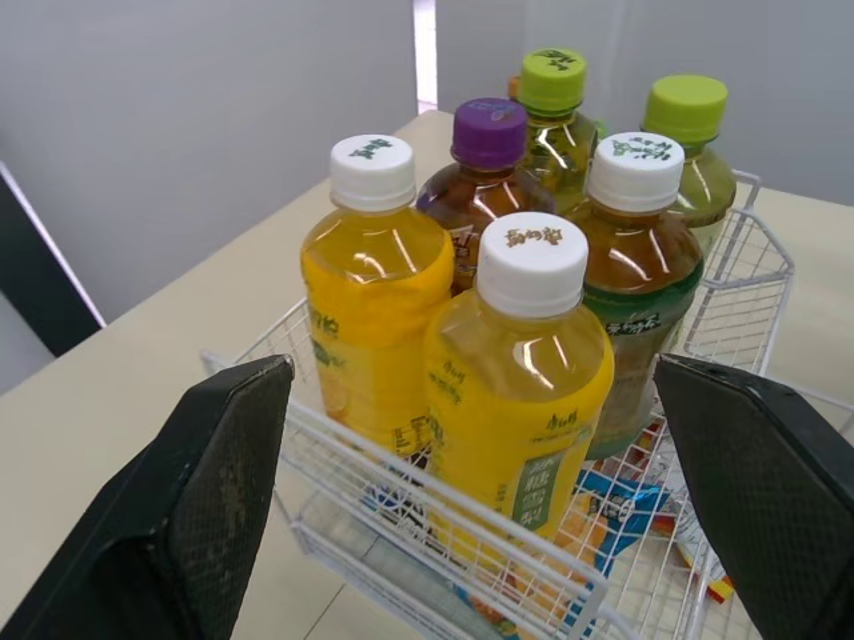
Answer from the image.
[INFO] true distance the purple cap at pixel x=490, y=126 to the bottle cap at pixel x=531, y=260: 8.8 cm.
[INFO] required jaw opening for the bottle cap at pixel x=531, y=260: 3.1 cm.
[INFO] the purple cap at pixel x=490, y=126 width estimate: 3.0 cm.
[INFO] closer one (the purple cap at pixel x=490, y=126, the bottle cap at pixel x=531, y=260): The bottle cap.
